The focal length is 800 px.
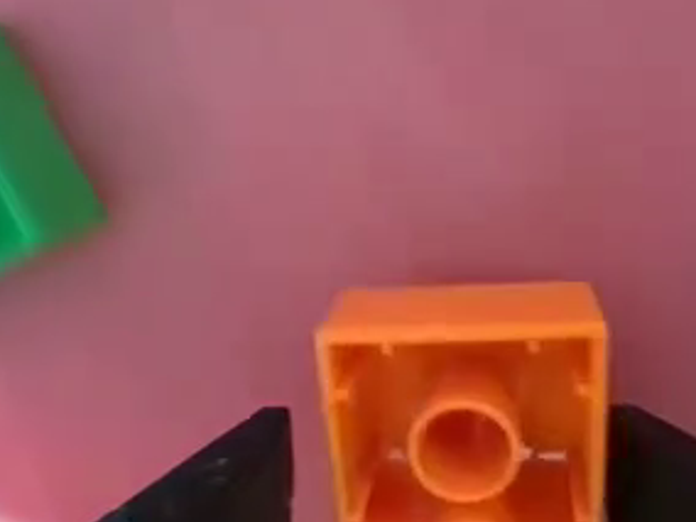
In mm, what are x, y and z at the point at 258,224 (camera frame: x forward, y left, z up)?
(109, 12, 5)

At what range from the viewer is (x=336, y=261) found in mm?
108

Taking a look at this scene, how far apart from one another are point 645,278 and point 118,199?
7.2cm

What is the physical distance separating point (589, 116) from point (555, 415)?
0.122 ft

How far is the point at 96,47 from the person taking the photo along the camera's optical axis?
0.109m

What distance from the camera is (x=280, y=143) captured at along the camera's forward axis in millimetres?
107

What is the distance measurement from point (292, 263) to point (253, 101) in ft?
0.072

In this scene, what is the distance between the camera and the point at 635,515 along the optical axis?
3.61 inches

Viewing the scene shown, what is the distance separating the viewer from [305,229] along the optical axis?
0.356ft

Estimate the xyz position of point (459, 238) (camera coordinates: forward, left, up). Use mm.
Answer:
(105, -15, 3)

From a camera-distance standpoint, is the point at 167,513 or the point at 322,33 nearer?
the point at 167,513

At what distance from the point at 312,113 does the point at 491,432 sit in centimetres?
4.7

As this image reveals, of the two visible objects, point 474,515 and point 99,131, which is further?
point 99,131

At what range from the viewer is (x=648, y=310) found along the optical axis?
0.102m

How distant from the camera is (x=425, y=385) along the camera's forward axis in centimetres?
9.5

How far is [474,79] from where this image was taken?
0.330 feet

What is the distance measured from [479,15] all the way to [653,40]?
0.069 feet

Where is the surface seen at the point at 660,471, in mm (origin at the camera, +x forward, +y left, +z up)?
(86, -35, -23)

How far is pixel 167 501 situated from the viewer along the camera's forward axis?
3.04 inches

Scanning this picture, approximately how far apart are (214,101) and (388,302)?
36 mm
